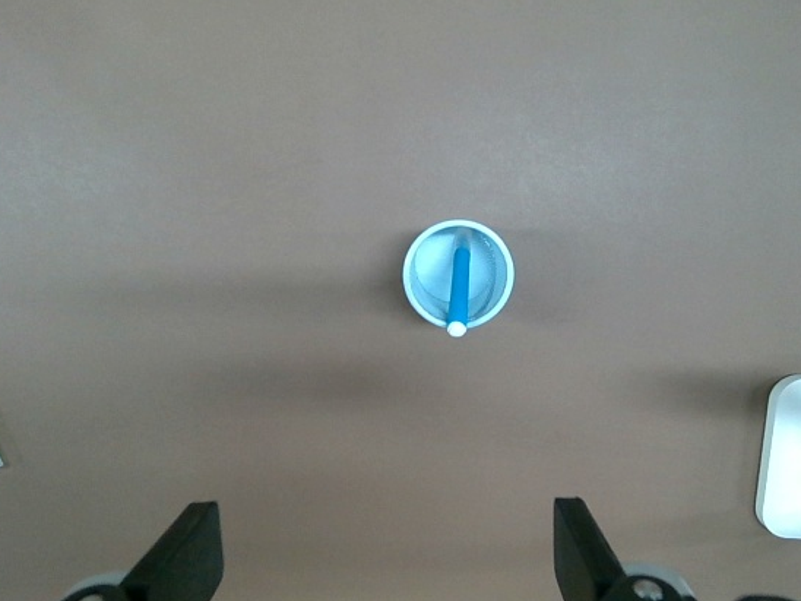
Input: TCP to the pale blue cup, side/vertical/depth components? [cm] Tell me briefly.
Output: It needs 4.0 cm to the right, 5.0 cm up and 32.7 cm forward.
